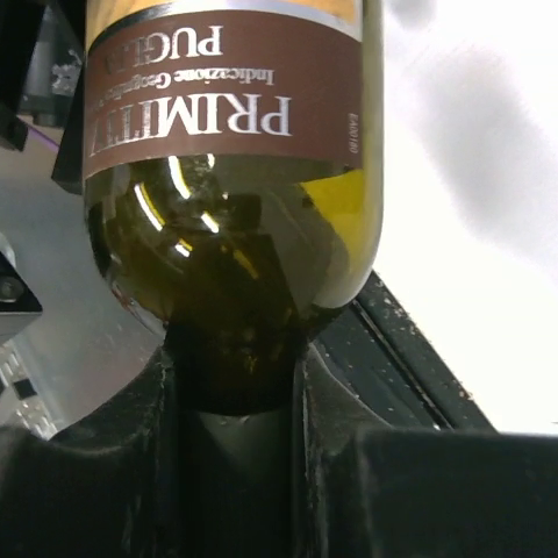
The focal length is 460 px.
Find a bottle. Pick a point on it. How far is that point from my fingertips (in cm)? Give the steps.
Where the fingertips would meet: at (244, 342), depth: about 14.9 cm
Bottle: at (233, 206), depth: about 9.4 cm
Forward = object depth - fingertip depth = 9.4 - 14.9 = -5.5 cm
Right of the fingertips: about 0.0 cm
Down from the fingertips: about -3.5 cm
Distance = sqrt(forward^2 + right^2 + down^2) = sqrt((-5.5)^2 + 0.0^2 + (-3.5)^2) = 6.5 cm
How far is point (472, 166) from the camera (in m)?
0.306
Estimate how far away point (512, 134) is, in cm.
29.0
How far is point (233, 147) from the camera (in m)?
0.092
